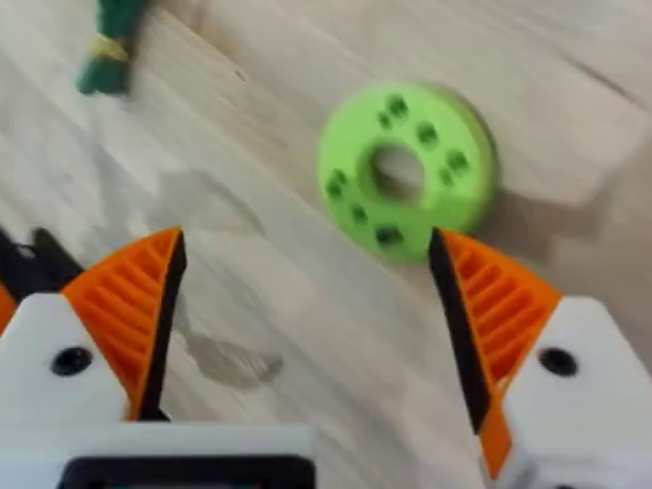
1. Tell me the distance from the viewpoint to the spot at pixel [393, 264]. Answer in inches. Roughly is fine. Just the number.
11
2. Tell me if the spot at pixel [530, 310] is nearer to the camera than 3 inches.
No
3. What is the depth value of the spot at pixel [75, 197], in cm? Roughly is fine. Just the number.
45
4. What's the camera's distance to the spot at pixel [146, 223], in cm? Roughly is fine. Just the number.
40
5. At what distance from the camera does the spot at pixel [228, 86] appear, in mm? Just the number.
312
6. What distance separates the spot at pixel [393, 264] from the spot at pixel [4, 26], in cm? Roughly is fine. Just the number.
42
